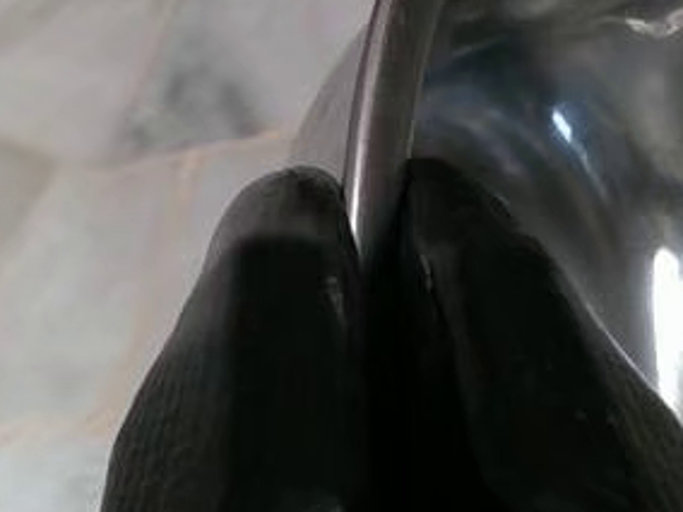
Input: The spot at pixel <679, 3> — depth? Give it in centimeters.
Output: Looks like 19 centimetres.
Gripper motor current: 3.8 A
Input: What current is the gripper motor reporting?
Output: 3.8 A
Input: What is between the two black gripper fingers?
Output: The rim of a shiny metal object
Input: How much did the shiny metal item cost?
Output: I can't tell its price from the photo.
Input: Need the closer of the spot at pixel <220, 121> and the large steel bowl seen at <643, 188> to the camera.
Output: The nearer one is the large steel bowl seen at <643, 188>.
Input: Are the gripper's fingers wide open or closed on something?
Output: They look closed on a thin metal edge.
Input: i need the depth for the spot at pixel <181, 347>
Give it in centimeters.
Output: About 7 centimetres.
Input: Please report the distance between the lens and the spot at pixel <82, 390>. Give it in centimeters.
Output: 68 centimetres or so.
